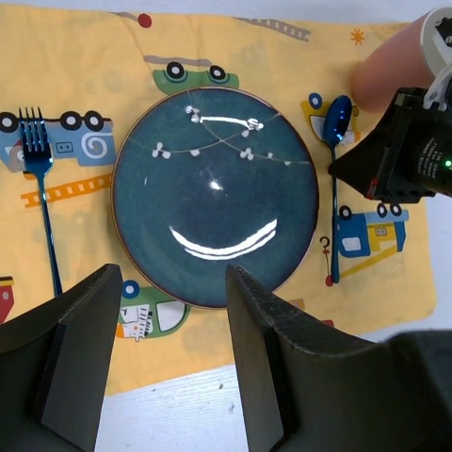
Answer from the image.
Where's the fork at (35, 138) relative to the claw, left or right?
For the fork at (35, 138), it's left.
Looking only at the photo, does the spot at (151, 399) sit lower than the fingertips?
Yes.
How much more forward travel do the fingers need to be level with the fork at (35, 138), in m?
0.190 m from the fingertips.
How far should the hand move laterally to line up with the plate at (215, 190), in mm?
Just about 37 mm to the right.
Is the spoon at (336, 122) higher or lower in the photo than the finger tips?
In the photo, the spoon at (336, 122) appears higher than the finger tips.
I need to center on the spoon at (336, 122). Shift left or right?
I'd say right.
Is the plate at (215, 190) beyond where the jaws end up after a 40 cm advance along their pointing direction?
no
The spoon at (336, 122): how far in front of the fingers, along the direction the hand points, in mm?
261 mm in the pointing direction.
